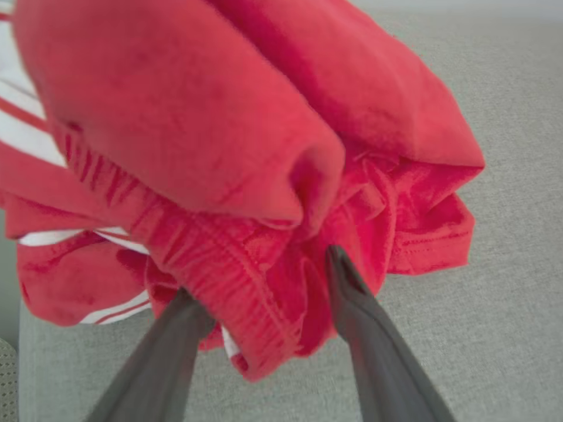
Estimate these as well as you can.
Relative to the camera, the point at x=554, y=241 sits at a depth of 6 inches.
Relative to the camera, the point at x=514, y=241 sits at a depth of 6 inches.
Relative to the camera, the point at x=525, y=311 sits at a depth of 6 inches.
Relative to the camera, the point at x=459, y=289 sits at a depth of 6 inches.
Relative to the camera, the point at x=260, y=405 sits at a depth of 5 inches.
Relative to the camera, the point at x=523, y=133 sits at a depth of 8 inches.
